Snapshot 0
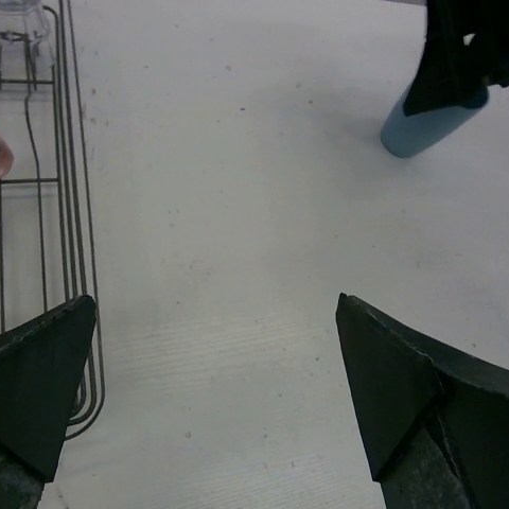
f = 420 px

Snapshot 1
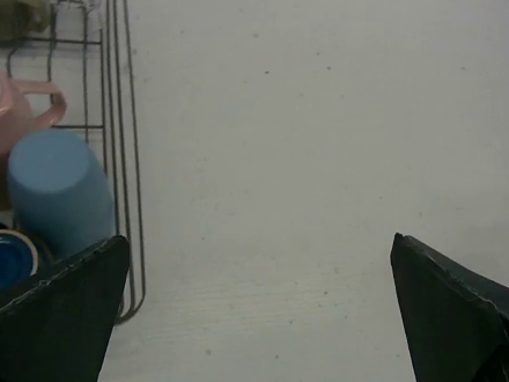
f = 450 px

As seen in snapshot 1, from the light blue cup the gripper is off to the right.
